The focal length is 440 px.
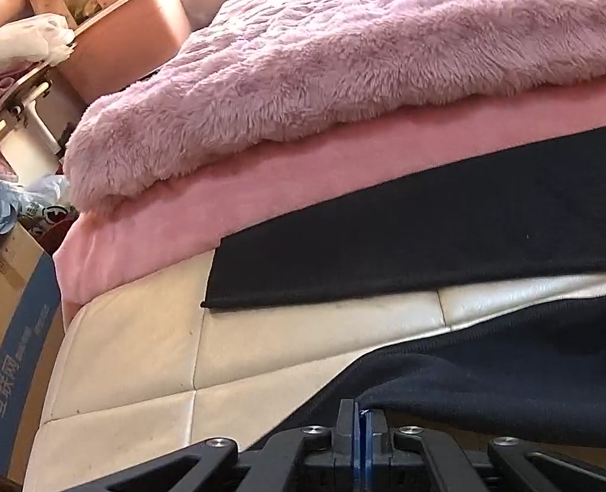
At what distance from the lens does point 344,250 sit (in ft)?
1.226

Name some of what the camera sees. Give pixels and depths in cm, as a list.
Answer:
- fluffy pink blanket (423, 32): 40.5 cm
- pink sheet (247, 196): 47.0 cm
- cream leather cushion (276, 343): 34.0 cm

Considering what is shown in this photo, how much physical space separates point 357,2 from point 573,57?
47.4 centimetres

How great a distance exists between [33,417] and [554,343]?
1.207 m

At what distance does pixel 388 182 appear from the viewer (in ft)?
1.357

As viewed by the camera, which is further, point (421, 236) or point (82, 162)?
point (82, 162)

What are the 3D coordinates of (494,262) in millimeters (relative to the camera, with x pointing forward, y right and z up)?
(298, 138, -10)

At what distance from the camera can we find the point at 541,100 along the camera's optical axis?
40.0cm

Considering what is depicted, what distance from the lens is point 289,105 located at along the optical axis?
44.3 cm

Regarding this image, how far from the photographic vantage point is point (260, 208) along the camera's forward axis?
18.17 inches

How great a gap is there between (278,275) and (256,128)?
16.8 cm

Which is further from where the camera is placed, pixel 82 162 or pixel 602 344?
pixel 82 162

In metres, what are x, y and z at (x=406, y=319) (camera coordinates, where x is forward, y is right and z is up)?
(0.303, 0.073, -0.052)

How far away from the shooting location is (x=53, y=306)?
1.171 m

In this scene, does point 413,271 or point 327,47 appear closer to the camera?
point 413,271

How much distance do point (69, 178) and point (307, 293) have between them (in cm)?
38.9

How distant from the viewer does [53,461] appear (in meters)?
0.355

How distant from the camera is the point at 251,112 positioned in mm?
451
